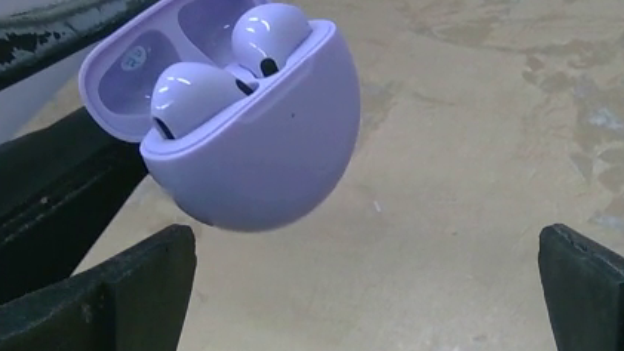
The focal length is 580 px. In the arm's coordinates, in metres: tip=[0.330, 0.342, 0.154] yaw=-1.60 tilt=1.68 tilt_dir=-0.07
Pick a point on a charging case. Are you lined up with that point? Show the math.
Charging case: at (257, 168)
Going straight down, the gripper lands at: (365, 238)
Error right in the picture ≈ -0.005 m
Error up in the picture ≈ -0.016 m, after correcting for the viewing angle (in raw pixels, the point is above the landing spot)
Picture right, in the arm's axes = (cos(yaw), sin(yaw)) = (cos(-1.60), sin(-1.60)) = (-0.029, -1.000)
Picture up, in the arm's axes = (-sin(yaw), cos(yaw)) = (1.000, -0.029)
Move = error right × picture right + error up × picture up = -0.005 × (-0.029, -1.000) + (-0.016) × (1.000, -0.029) = (-0.016, 0.005) m
New position = tip + move = (0.330, 0.342) + (-0.016, 0.005) = (0.314, 0.347) m
Length of the move = √((-0.016)² + 0.005²) = 0.017 m
Lined up (within 0.02 m)? 0.017 < 0.02, so yes
